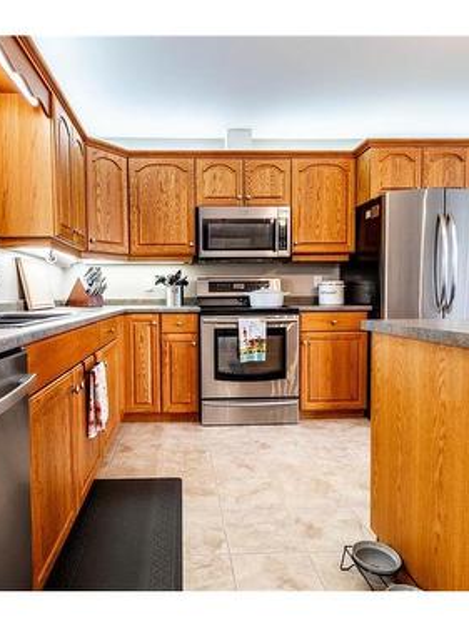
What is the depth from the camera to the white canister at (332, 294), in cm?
366.8
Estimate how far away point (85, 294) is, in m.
3.41
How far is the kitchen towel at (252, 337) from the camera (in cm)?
319.1
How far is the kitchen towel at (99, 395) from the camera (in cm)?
204.7
